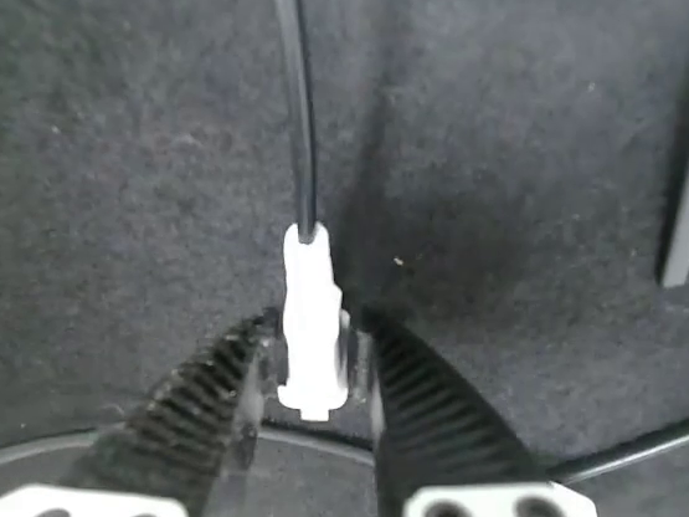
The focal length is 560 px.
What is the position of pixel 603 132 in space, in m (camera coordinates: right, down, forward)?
(0.046, -0.023, 0.102)

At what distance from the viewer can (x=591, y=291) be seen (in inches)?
4.92

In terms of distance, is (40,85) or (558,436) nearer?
(40,85)

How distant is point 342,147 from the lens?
105mm

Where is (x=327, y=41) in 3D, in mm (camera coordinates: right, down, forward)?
(-3, -36, 93)

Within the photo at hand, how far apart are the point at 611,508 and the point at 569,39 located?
152 mm

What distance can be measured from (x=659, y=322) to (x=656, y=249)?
22 millimetres

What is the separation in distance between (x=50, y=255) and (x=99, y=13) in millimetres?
56

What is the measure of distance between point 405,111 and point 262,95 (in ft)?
0.08

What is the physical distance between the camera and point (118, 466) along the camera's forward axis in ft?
0.27

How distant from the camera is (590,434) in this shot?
0.515 feet

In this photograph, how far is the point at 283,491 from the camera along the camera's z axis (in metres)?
0.18

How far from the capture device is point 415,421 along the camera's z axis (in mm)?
94

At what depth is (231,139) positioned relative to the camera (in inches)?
4.12

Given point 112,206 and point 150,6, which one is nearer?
point 150,6

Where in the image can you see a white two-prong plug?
(312, 297)

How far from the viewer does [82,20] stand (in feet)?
0.30

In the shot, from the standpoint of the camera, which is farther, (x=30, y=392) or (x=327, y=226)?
(x=30, y=392)
